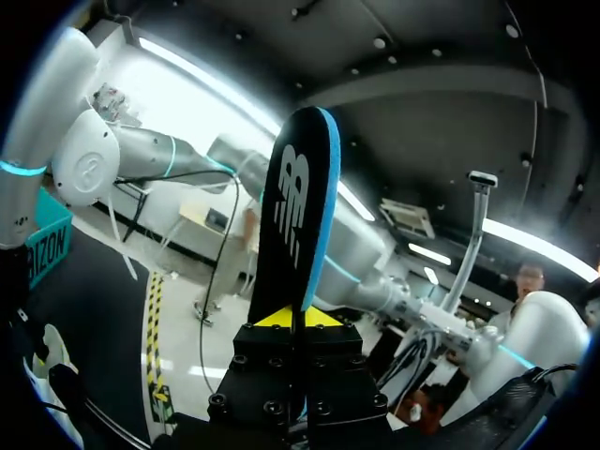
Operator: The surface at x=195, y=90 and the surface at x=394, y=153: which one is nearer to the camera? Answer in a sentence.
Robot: Comparing the surface at x=195, y=90 and the surface at x=394, y=153, the smaller distance from the camera belongs to the surface at x=195, y=90.
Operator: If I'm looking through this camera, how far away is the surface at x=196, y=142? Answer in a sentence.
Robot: From where the picture was taken, the surface at x=196, y=142 is about 241cm away.
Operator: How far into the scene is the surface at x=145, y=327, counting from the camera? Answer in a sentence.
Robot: The surface at x=145, y=327 is at a depth of 106cm.
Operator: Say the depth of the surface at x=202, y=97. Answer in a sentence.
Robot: The surface at x=202, y=97 is at a depth of 224cm.
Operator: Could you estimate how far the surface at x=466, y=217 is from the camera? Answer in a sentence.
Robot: The surface at x=466, y=217 has a depth from the camera of 277cm.
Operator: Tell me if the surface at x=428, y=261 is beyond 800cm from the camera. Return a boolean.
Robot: false
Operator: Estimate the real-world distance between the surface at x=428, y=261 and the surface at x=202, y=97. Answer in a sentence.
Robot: distance from the surface at x=428, y=261 to the surface at x=202, y=97 is roughly 682cm
